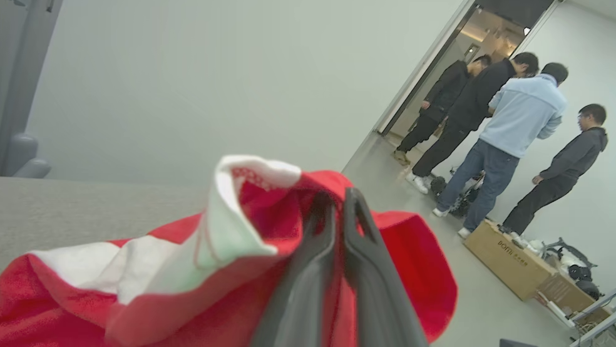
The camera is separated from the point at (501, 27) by 3.52 metres.
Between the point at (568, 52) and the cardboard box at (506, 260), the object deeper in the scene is the point at (568, 52).
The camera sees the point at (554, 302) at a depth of 2.59 metres.
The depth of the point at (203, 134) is 0.78 metres.
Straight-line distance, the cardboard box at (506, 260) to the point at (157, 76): 2.97 metres.
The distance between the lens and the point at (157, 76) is 0.63 metres.
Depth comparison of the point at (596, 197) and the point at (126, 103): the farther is the point at (596, 197).
